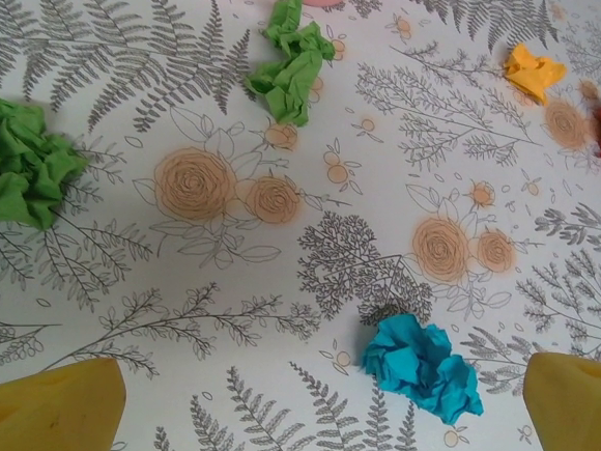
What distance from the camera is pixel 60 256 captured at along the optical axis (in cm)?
18.0

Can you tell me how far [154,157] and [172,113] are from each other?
27 mm

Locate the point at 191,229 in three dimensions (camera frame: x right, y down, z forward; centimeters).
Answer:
(-5.4, 0.2, 20.0)

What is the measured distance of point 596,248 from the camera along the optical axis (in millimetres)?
283

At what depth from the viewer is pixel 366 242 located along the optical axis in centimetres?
22.8

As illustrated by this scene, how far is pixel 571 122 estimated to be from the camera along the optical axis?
31.5 centimetres

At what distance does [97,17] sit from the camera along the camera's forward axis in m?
0.218

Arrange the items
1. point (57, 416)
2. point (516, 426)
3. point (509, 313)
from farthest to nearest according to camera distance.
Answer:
1. point (509, 313)
2. point (516, 426)
3. point (57, 416)

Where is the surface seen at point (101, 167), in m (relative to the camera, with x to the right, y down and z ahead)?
(-0.095, -0.028, 0.196)

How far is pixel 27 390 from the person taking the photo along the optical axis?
7.3cm

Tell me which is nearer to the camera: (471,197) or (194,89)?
(194,89)

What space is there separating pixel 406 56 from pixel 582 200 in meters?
0.171

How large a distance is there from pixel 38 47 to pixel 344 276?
0.633ft

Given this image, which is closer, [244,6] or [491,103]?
[244,6]

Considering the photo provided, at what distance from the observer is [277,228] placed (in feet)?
0.702

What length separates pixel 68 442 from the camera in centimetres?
7.7

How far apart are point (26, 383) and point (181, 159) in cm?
14.8
